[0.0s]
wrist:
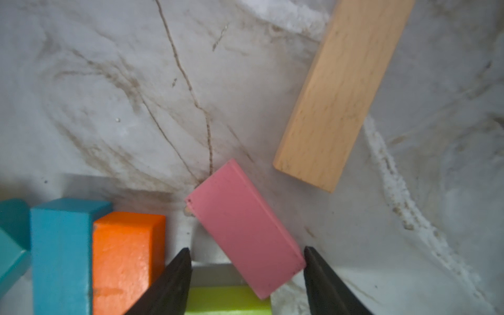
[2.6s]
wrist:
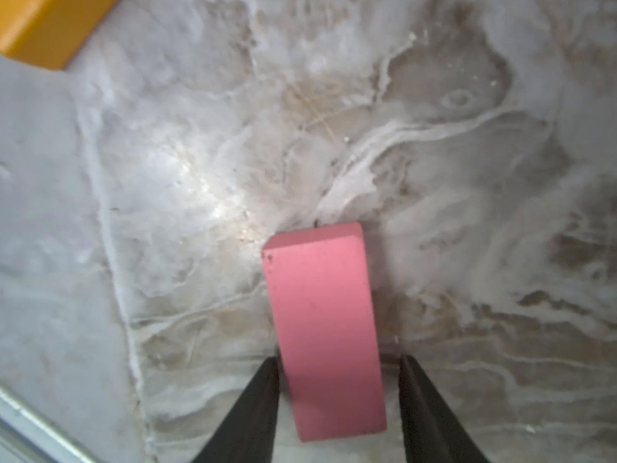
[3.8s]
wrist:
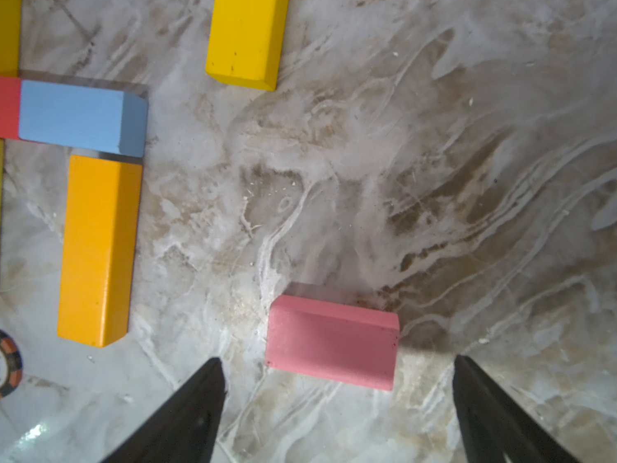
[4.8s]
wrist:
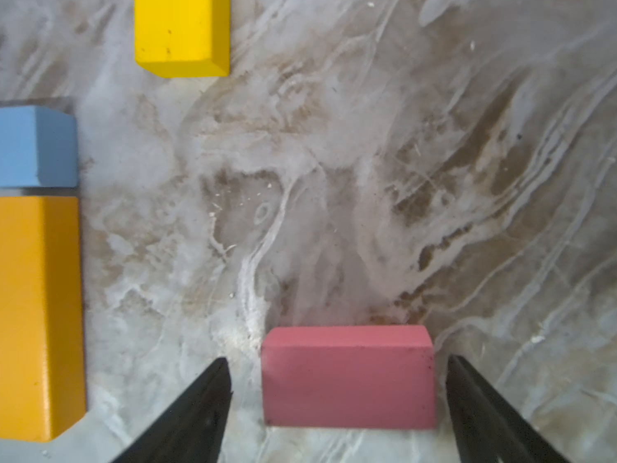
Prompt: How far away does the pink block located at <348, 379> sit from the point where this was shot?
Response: The depth is 3.7 in.

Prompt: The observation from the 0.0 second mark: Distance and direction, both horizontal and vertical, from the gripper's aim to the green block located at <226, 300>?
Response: About 0.5 in to the left and 0.6 in down.

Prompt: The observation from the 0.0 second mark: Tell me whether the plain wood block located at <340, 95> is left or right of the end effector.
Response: Right for the plain wood block located at <340, 95>.

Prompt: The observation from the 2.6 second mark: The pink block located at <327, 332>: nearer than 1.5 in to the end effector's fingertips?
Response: Yes.

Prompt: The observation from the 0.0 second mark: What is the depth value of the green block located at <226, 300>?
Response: The green block located at <226, 300> sits about 3.6 in away.

